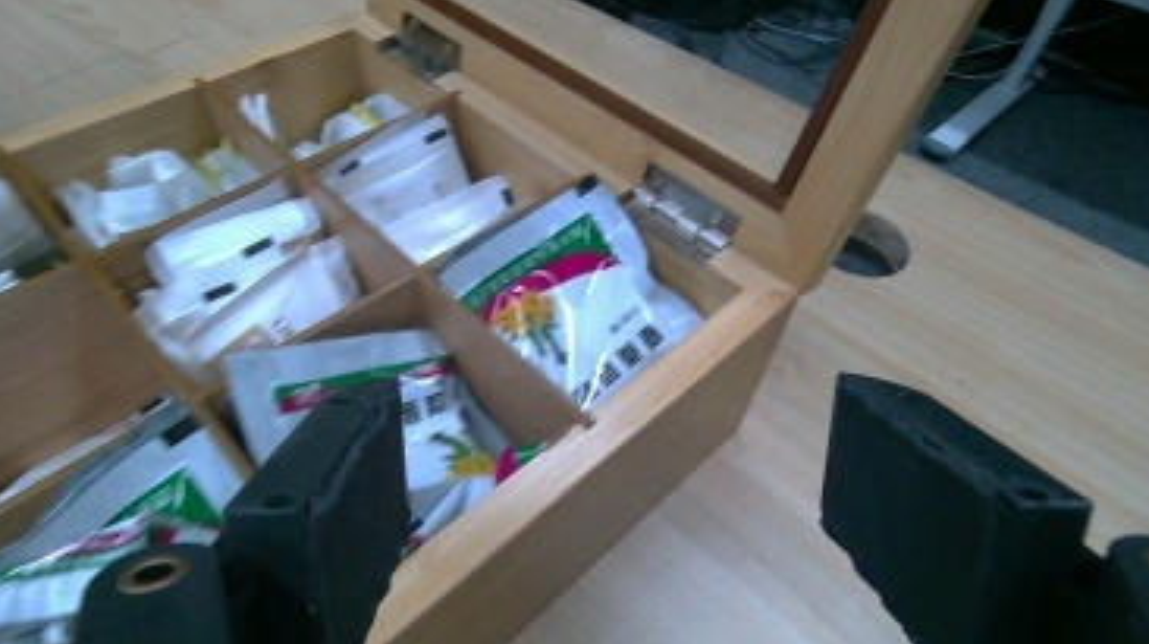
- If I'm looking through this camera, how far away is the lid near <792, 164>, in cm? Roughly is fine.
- ~19 cm
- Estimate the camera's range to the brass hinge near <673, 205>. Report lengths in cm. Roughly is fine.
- ~22 cm
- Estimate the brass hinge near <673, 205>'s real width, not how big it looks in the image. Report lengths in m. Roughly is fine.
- ~0.02 m
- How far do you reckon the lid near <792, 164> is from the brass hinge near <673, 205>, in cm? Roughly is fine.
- ~4 cm
